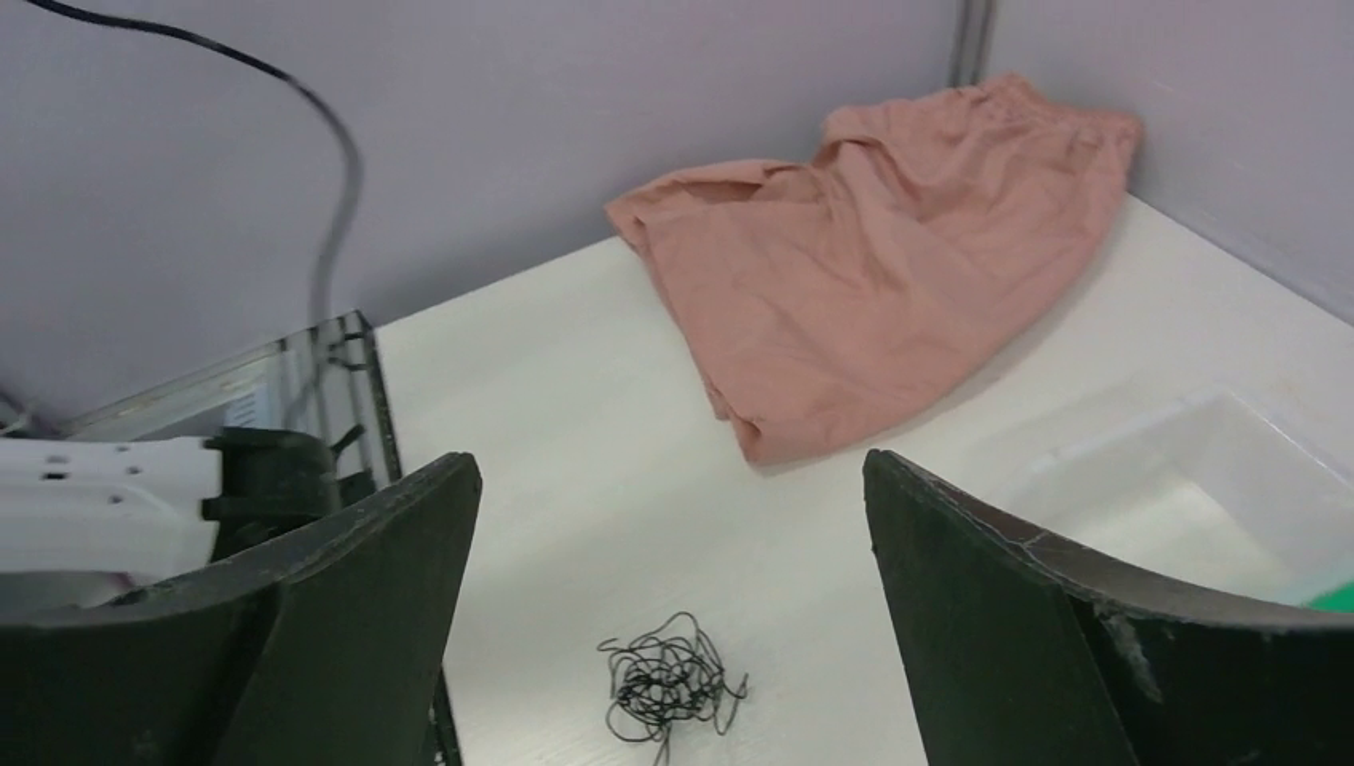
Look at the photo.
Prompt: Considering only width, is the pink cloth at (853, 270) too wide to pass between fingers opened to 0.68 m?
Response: No.

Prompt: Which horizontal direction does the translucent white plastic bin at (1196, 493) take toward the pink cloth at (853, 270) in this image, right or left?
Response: Left.

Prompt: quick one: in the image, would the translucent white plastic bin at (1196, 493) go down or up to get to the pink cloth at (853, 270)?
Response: Up.

